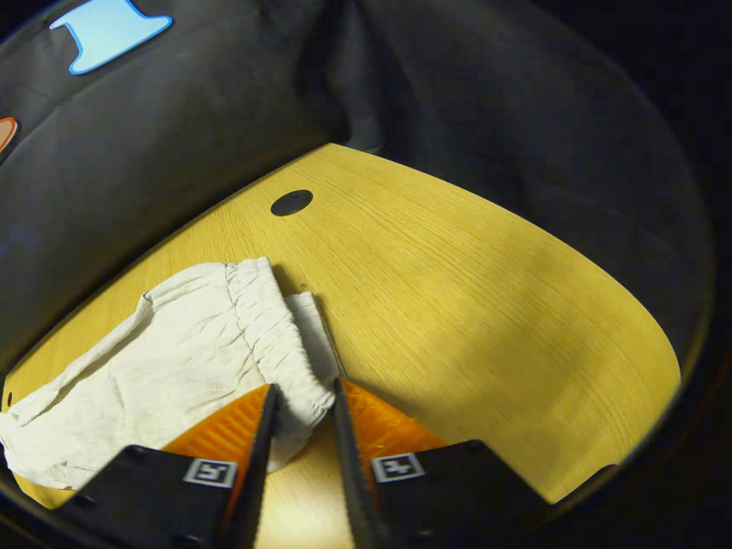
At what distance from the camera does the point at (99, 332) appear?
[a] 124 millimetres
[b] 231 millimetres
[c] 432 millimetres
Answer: b
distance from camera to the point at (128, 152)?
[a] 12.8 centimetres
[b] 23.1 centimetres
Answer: b
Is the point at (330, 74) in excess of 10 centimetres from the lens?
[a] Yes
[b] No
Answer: a
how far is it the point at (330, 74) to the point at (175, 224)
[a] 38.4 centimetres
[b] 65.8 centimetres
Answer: a
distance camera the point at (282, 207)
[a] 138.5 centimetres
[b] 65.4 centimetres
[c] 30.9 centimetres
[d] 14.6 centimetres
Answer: c
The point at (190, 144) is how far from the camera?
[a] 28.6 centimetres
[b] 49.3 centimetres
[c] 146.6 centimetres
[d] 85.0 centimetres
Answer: a
